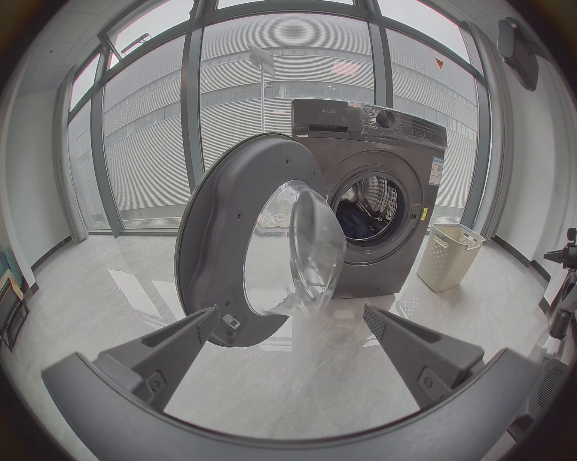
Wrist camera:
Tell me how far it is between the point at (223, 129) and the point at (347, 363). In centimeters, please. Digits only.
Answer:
158.9
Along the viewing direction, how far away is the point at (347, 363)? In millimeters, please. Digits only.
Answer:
448
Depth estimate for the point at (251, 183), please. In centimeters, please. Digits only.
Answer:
18.4
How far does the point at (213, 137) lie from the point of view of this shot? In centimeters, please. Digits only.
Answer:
106.0
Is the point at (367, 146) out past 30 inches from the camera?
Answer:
no
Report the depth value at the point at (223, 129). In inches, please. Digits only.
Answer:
40.6
